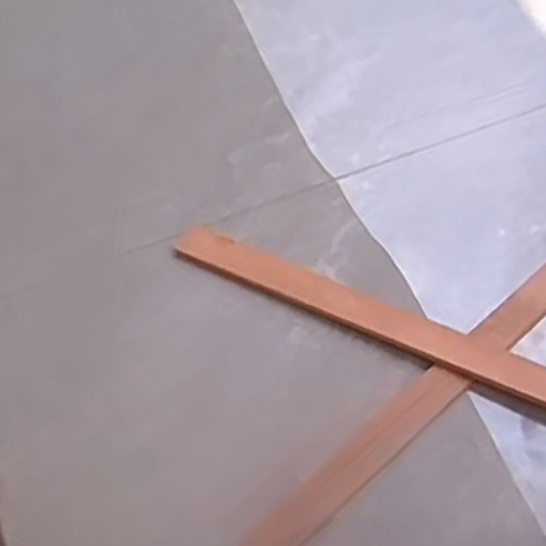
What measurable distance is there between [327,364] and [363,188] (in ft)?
0.841

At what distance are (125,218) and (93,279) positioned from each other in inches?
3.38

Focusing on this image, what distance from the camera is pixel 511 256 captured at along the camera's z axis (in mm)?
1019

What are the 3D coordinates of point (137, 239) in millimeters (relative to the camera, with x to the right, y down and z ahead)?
(-150, -35, 1038)

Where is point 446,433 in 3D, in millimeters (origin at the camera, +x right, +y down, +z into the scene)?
(175, 162, 865)

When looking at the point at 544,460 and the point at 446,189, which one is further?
the point at 446,189

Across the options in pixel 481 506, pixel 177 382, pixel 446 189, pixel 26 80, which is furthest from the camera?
pixel 26 80

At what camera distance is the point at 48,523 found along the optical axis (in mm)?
858

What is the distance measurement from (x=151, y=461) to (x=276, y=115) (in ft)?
1.500

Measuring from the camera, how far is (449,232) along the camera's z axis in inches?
40.88

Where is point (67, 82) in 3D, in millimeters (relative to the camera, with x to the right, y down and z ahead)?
(-254, -235, 1182)

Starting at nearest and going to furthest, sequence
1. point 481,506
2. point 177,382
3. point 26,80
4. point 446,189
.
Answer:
1. point 481,506
2. point 177,382
3. point 446,189
4. point 26,80

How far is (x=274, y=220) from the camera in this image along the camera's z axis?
1042 millimetres

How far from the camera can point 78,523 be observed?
85.5 cm

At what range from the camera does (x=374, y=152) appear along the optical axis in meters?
1.119

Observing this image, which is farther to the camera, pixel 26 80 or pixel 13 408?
pixel 26 80

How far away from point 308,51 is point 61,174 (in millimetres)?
376

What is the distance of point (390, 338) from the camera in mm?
933

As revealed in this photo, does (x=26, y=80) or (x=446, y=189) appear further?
(x=26, y=80)

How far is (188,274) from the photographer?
3.292 ft

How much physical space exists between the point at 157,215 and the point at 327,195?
0.197 metres

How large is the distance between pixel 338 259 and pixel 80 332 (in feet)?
0.965

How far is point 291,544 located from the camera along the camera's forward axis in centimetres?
81.7
